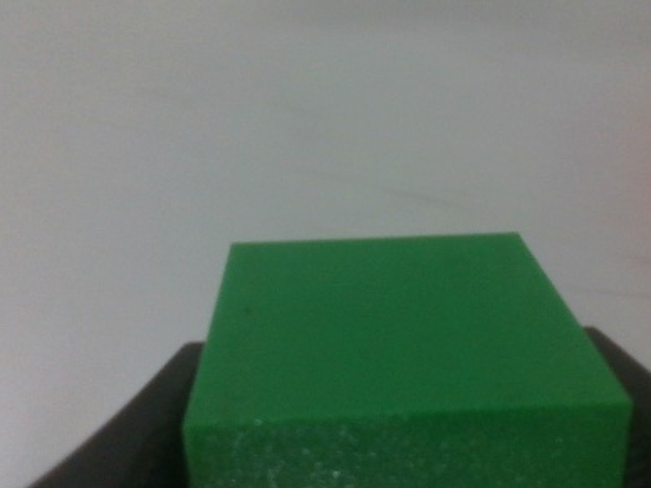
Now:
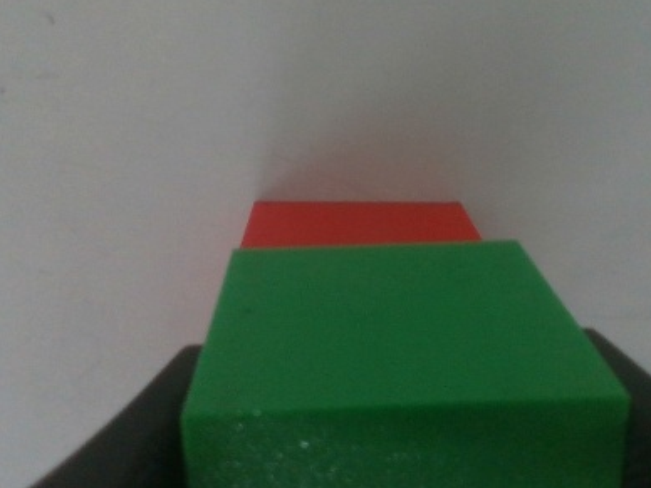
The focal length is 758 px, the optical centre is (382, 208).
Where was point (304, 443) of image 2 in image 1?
moved
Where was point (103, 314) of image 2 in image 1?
[599, 160]
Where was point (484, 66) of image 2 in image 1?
out of view
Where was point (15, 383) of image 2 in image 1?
[514, 212]
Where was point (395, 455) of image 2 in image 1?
moved
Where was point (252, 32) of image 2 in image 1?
out of view
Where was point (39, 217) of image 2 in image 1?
[577, 68]
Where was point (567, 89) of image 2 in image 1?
out of view
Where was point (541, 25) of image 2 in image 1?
out of view
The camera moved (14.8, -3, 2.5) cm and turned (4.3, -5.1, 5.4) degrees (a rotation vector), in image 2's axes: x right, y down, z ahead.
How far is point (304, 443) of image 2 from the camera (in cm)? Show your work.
In image 1: it moved, so can't triangulate
Depth by eye ≈ 8.1 cm
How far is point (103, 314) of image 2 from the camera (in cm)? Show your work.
In image 1: (599, 160)
Lens distortion: small
Without the rotation = (599, 160) rotated by (-4.3, 5.1, -5.4) degrees = (670, 192)
Shift in x = 670 - 103 = 567 px
Pixels from centre = 670 - 382 = 288 px
Depth = (focal length × move right - pixels from centre × move ahead) / shift = (758 × 14.8 - 288 × 2.5) / 567 = (11218.4 - 720) / 567 = 10498.4 / 567 = 18.5 cm
